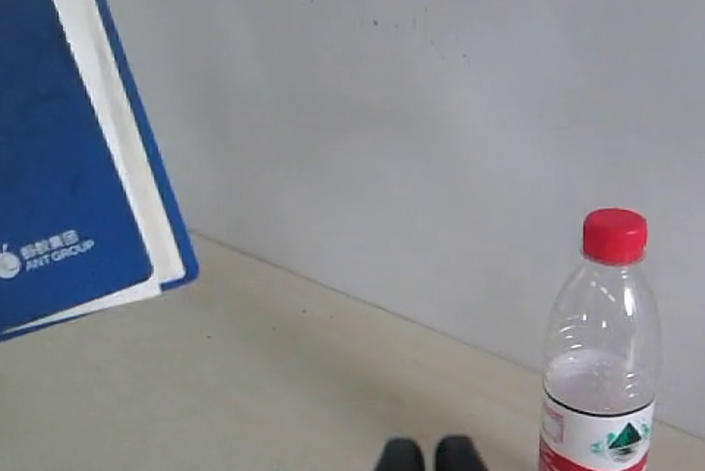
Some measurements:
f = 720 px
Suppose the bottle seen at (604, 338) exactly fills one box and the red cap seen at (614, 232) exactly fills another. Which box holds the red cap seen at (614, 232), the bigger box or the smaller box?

The smaller box.

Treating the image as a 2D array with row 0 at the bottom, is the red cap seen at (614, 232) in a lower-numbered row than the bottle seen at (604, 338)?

No.

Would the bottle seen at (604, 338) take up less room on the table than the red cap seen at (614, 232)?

No.

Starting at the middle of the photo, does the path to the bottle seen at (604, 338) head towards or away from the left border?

Away from.

